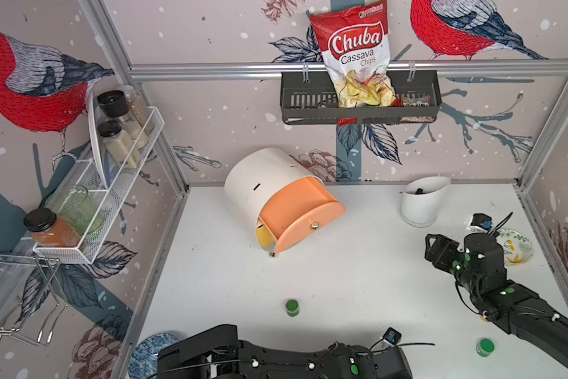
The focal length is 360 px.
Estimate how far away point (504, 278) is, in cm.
66.0
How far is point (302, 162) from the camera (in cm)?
121.3
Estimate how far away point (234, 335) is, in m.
0.470
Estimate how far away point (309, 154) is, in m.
1.195
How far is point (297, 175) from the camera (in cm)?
92.4
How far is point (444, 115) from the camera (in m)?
1.104
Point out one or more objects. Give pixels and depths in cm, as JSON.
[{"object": "white round drawer cabinet", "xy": [254, 176], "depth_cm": 94.7}, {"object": "orange top drawer", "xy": [293, 211], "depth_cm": 90.6}, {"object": "green paint can", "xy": [485, 347], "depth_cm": 84.3}, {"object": "white ceramic utensil cup", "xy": [420, 200], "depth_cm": 106.2}]
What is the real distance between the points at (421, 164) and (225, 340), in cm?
94.6
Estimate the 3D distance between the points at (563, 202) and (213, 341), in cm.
107.6
